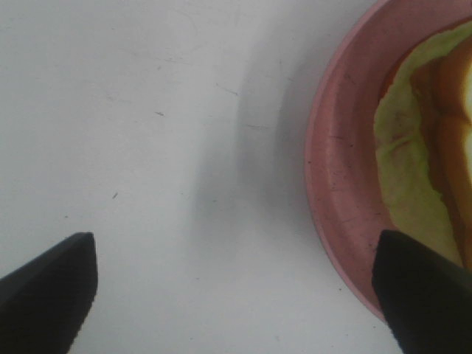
[request] How far forward along the gripper's pointing direction does the round pink plate near (335, 185) sit relative to the gripper's fingertips?
Options: 4 centimetres | 9 centimetres | 2 centimetres | 16 centimetres
[reply] 9 centimetres
[request] How far forward along the gripper's pointing direction does the sandwich near (417, 185) sit relative to the gripper's fingertips?
Options: 10 centimetres | 7 centimetres
[reply] 7 centimetres
[request] is it lined up with the round pink plate near (335, 185) within 3.4 centimetres or not
Options: No | Yes
[reply] No
[request] how much left or right till im lined up with the sandwich near (417, 185)
Options: 9 centimetres to the right | 9 centimetres to the left
[reply] 9 centimetres to the right
